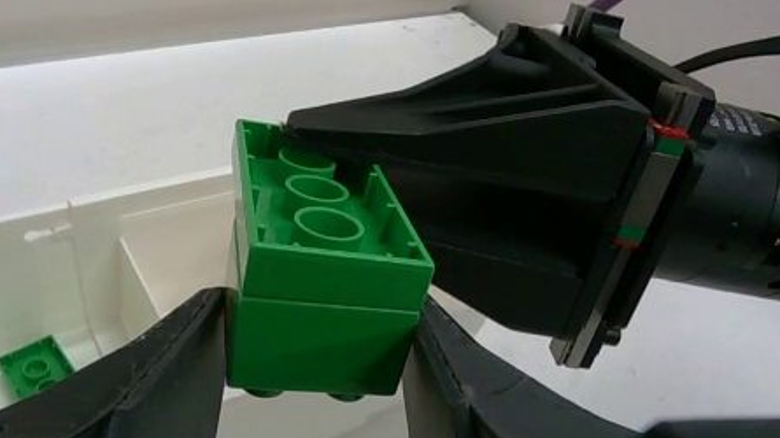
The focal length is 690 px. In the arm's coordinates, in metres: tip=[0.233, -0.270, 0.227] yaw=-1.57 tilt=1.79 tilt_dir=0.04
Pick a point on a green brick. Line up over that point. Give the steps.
Green brick: at (34, 367)
Spot straight below the gripper: (323, 306)
Offset right in the image: about -0.131 m
Offset up in the image: about 0.134 m, ignoring height (the point only appears below the landing spot because of the viewpoint)
Image right, in the arm's axes = (cos(yaw), sin(yaw)) = (cos(-1.57), sin(-1.57)) = (0.001, -1.000)
Image up, in the arm's axes = (-sin(yaw), cos(yaw)) = (1.000, 0.001)
Move = offset right * image right + offset up * image up = -0.131 * (0.001, -1.000) + 0.134 * (1.000, 0.001) = (0.134, 0.131) m
New position = tip + move = (0.233, -0.270) + (0.134, 0.131) = (0.367, -0.139) m
Length of the move = sqrt(0.134^2 + 0.131^2) = 0.187 m
Lined up before the move (within 0.02 m)? 0.187 >= 0.02, so no
